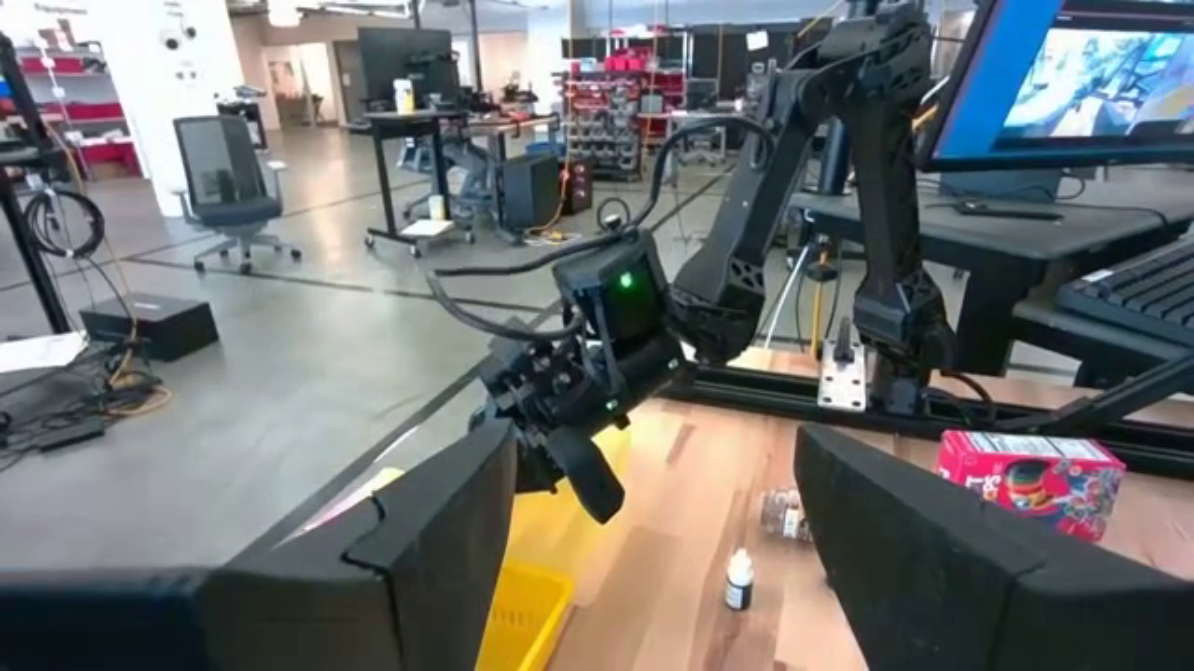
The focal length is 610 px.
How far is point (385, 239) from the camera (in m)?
4.541
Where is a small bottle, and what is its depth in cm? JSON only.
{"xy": [739, 575], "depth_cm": 43.3}
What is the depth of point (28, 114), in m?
2.246
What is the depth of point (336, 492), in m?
1.926
